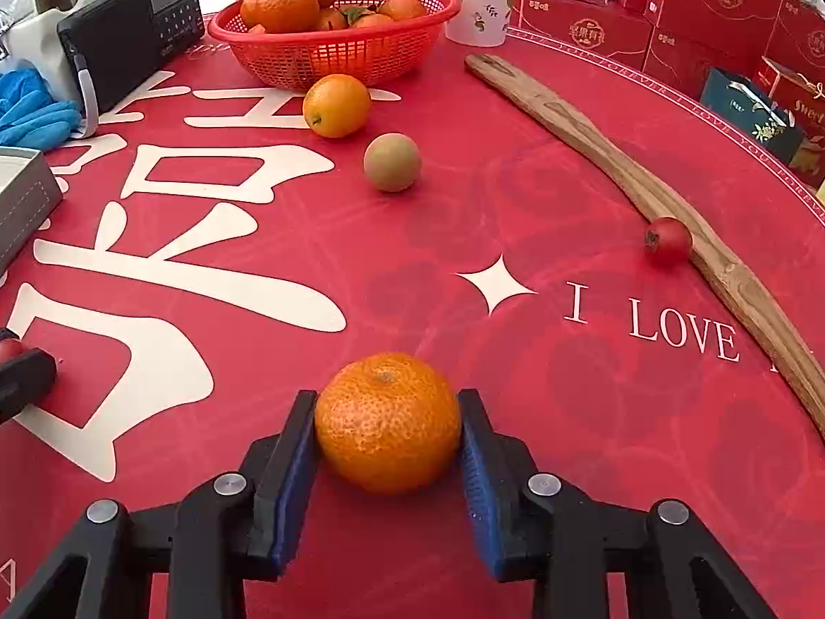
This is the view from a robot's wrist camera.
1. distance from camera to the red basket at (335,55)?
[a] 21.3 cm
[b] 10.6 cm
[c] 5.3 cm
a
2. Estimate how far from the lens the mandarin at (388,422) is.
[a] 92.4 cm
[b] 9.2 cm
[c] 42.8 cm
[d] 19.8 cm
b
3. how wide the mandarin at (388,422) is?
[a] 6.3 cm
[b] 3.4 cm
b
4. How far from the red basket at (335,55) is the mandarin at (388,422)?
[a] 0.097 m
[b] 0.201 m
b
